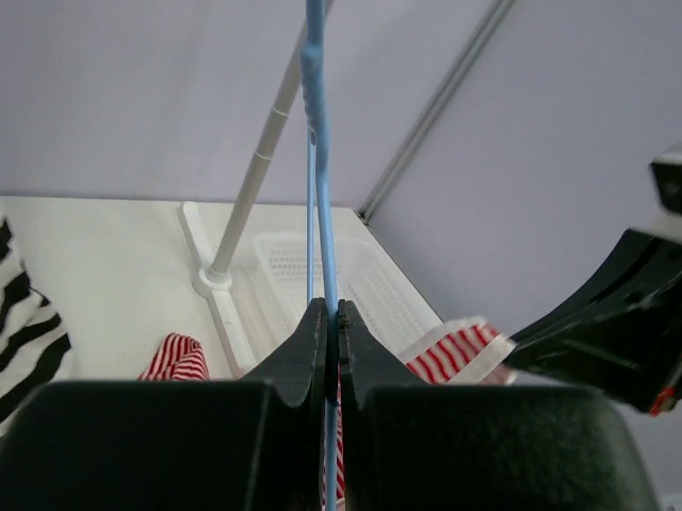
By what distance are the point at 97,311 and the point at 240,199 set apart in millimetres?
236

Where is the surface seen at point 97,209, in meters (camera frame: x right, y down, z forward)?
(-0.396, -0.081, 0.666)

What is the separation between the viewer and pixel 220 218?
799 mm

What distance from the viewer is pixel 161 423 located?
3.2 centimetres

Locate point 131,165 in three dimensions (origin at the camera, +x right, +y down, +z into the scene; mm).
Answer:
(-347, -154, 677)

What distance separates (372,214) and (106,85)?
711mm

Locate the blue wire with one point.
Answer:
[321, 160]

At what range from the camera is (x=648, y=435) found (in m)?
0.723

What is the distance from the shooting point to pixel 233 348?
1.890 ft

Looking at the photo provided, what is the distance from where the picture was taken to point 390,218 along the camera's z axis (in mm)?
1098

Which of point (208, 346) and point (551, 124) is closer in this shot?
point (208, 346)

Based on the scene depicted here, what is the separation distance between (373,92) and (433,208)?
310mm

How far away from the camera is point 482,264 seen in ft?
3.026

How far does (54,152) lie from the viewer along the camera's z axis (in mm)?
597

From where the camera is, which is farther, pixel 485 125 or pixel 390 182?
pixel 390 182

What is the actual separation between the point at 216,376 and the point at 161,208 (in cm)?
34.9

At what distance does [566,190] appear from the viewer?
0.790 m

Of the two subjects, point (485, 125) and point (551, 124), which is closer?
point (551, 124)
